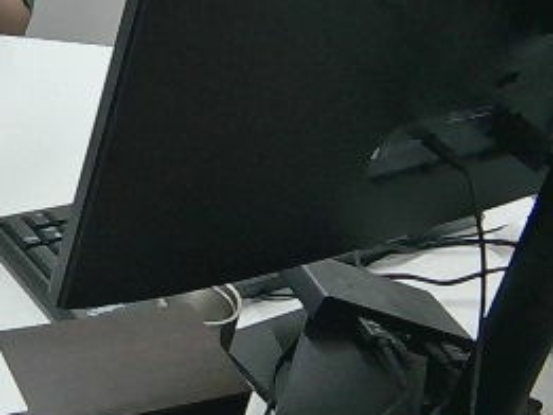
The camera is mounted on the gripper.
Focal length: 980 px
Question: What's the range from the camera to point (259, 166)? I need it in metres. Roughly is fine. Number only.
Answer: 0.48

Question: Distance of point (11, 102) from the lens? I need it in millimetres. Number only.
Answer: 902

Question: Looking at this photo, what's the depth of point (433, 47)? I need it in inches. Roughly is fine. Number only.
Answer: 20

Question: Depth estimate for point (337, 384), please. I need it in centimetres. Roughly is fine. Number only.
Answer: 63

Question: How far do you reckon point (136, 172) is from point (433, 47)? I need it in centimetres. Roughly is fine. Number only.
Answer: 17

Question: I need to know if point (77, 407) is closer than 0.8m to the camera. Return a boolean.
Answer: True

